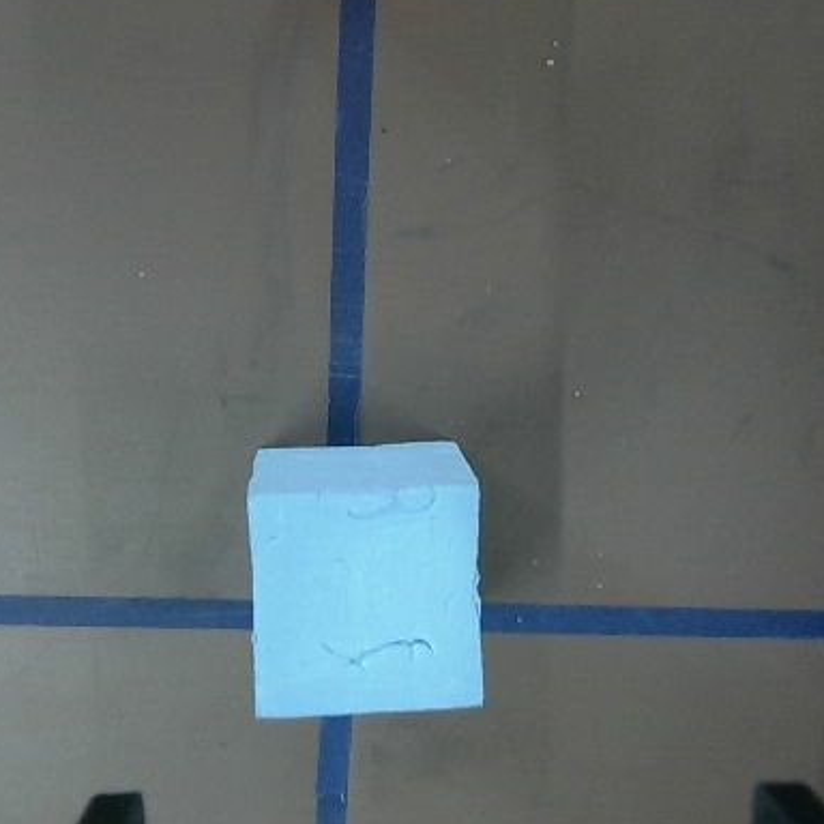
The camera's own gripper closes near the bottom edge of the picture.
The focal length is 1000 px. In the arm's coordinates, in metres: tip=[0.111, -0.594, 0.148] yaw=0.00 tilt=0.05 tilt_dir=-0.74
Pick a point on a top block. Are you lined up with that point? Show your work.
Top block: at (361, 531)
Going straight down, the gripper lands at: (401, 620)
Offset right in the picture ≈ -0.009 m
Offset up in the picture ≈ 0.025 m
Picture right, in the arm's axes = (cos(yaw), sin(yaw)) = (cos(0.00), sin(0.00)) = (1.000, 0.000)
Picture up, in the arm's axes = (-sin(yaw), cos(yaw)) = (0.000, 1.000)
Move = offset right * picture right + offset up * picture up = -0.009 * (1.000, 0.000) + 0.025 * (0.000, 1.000) = (-0.009, 0.025) m
Target = tip + move = (0.111, -0.594) + (-0.009, 0.025) = (0.102, -0.569) m
Length of the move = sqrt((-0.009)^2 + 0.025^2) = 0.027 m
Lined up (within 0.02 m)? 0.027 >= 0.02, so no
